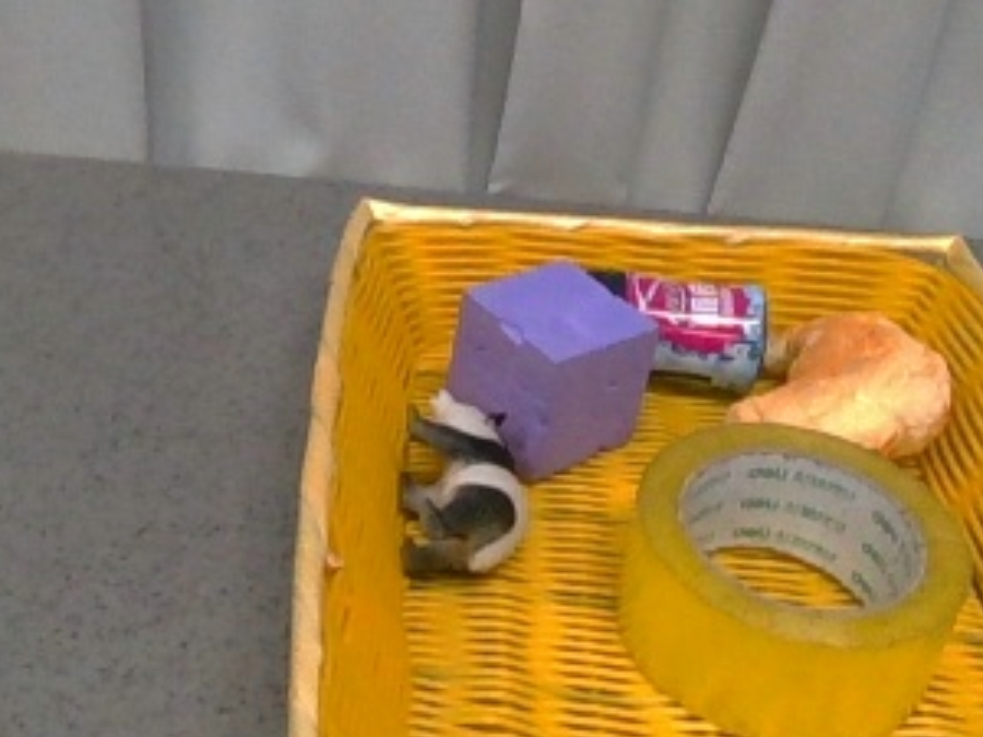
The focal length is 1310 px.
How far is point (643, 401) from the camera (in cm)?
58.2
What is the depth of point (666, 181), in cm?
75.2
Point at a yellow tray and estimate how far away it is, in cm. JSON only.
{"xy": [427, 686], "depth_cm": 43.8}
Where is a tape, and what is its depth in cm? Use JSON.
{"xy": [784, 673], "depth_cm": 40.9}
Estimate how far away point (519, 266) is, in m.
0.612
